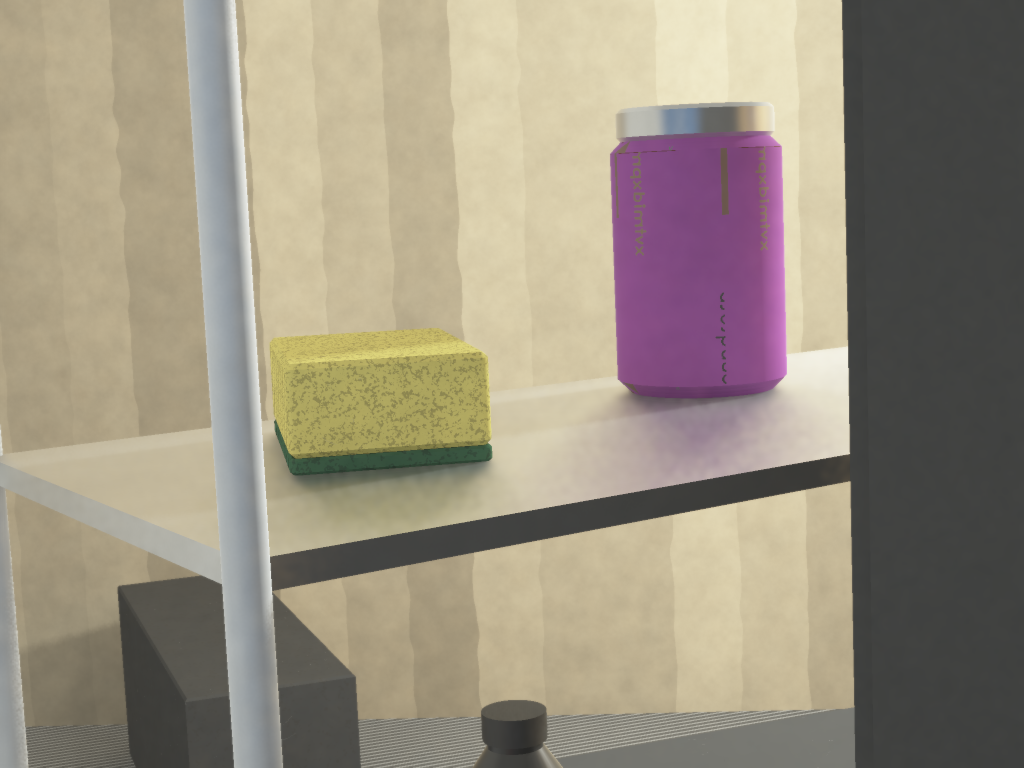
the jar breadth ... 0.08 m.
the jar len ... 0.13 m.
